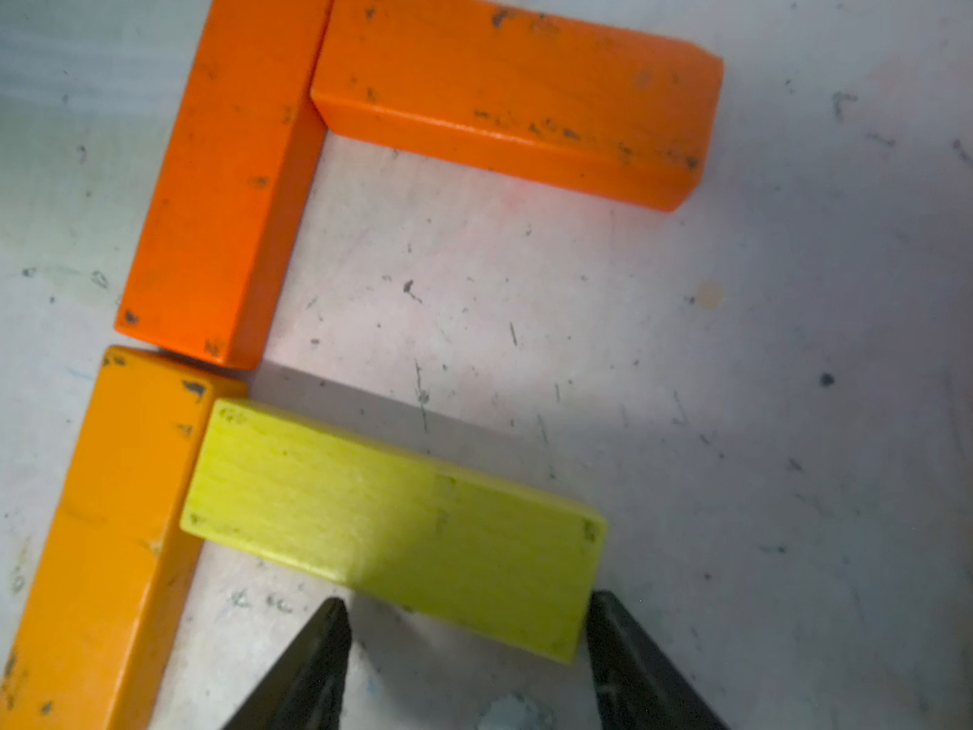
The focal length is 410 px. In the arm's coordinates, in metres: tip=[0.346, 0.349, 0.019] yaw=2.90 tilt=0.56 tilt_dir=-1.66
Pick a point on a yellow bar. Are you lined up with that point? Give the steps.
Yellow bar: pixel (393, 524)
Where the gripper would land: (459, 612)
Gap right in the image ≈ -0.014 m
Gap up in the image ≈ 0.020 m
Image right, in the arm's axes = (cos(yaw), sin(yaw)) = (cos(2.90), sin(2.90)) = (-0.971, 0.239)
Image up, in the arm's axes = (-sin(yaw), cos(yaw)) = (-0.239, -0.971)
Move = gap right × image right + gap up × image up = -0.014 × (-0.971, 0.239) + 0.020 × (-0.239, -0.971) = (0.009, -0.023) m
Target = tip + move = (0.346, 0.349) + (0.009, -0.023) = (0.355, 0.326) m
Distance to move = √(0.009² + (-0.023)²) = 0.025 m
Lined up (within 0.02 m)? 0.025 ≥ 0.02, so no
